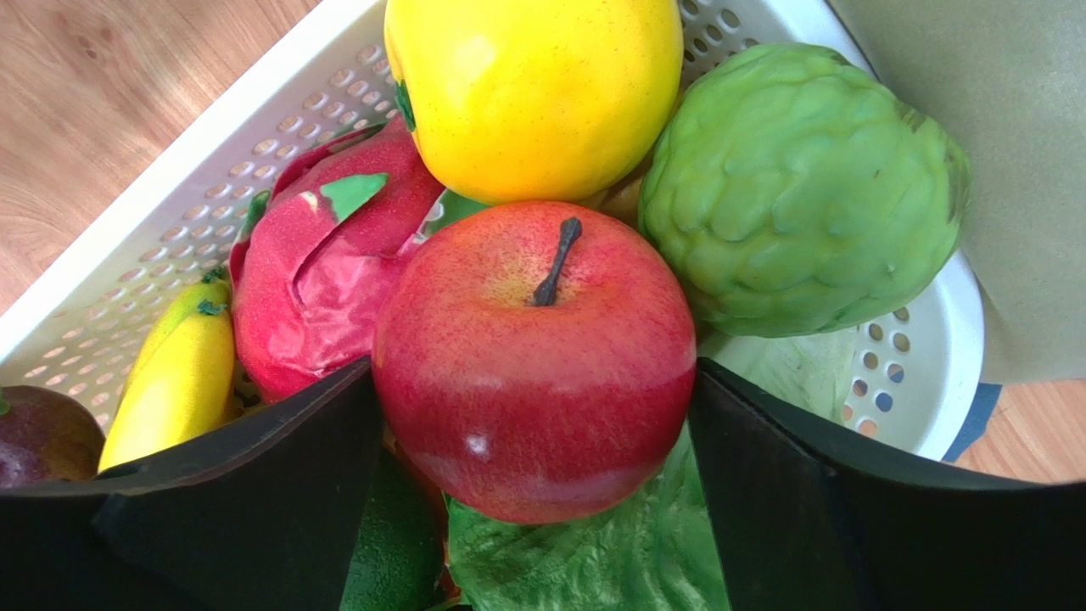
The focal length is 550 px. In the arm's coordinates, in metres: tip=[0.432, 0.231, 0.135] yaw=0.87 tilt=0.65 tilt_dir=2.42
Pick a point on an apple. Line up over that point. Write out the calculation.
Apple: pixel (535, 357)
Spot straight below the gripper: (533, 366)
Error right in the picture ≈ 0.000 m
Error up in the picture ≈ 0.017 m
Picture right, in the arm's axes = (cos(yaw), sin(yaw)) = (cos(0.87), sin(0.87)) = (0.645, 0.764)
Picture up, in the arm's axes = (-sin(yaw), cos(yaw)) = (-0.764, 0.645)
Move = error right · picture right + error up · picture up = 0.000 · (0.645, 0.764) + 0.017 · (-0.764, 0.645) = (-0.013, 0.011) m
New position = tip + move = (0.432, 0.231) + (-0.013, 0.011) = (0.419, 0.242) m
Distance to move = √((-0.013)² + 0.011²) = 0.017 m
Lined up to begin with (within 0.02 m)? 0.017 < 0.02, so yes
